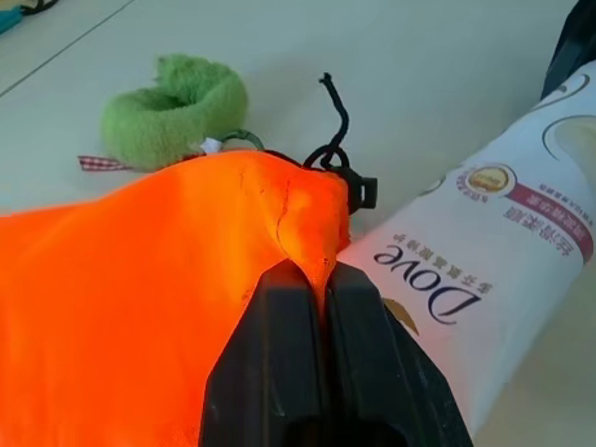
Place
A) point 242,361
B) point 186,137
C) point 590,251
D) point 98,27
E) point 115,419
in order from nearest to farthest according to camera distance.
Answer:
1. point 242,361
2. point 115,419
3. point 590,251
4. point 186,137
5. point 98,27

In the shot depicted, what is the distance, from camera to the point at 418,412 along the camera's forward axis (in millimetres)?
62

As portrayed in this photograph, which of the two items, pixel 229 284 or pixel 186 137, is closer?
pixel 229 284

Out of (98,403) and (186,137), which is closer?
(98,403)

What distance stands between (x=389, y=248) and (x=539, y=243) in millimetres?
40

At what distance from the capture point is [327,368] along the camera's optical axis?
69 millimetres

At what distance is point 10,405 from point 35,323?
21 mm

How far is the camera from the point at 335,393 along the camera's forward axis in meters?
0.07

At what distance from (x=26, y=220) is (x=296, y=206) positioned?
11.1 centimetres

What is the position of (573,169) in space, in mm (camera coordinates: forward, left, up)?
(154, -79, 15)

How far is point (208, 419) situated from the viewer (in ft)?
0.20

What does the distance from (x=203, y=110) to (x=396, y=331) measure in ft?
0.53

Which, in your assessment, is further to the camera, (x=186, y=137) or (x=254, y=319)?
(x=186, y=137)

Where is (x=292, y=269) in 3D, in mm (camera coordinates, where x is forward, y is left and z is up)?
(88, 1, -8)

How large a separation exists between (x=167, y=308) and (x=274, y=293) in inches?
1.97

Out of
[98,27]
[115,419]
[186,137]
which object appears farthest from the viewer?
[98,27]

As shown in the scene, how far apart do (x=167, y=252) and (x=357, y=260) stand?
4.7 centimetres

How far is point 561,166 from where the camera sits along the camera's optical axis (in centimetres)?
15.5

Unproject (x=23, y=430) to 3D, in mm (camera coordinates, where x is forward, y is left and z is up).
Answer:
(110, 62, -47)

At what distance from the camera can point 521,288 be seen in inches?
5.00

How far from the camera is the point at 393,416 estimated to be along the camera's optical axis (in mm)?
60

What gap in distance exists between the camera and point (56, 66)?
317mm

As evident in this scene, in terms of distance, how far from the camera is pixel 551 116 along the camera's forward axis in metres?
0.17
